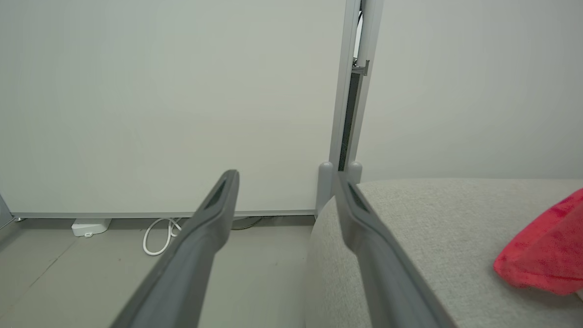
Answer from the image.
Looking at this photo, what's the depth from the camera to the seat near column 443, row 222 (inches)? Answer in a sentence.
The image puts the seat near column 443, row 222 at a depth of 10.6 inches.
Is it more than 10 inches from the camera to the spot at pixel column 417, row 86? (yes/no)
yes
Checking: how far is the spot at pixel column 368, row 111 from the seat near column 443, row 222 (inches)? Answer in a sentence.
The real-world distance between the spot at pixel column 368, row 111 and the seat near column 443, row 222 is approximately 15.4 inches.
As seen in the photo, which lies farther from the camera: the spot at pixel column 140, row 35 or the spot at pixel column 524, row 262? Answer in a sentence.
Comparing the spot at pixel column 140, row 35 with the spot at pixel column 524, row 262, the object at greater depth is the spot at pixel column 140, row 35.
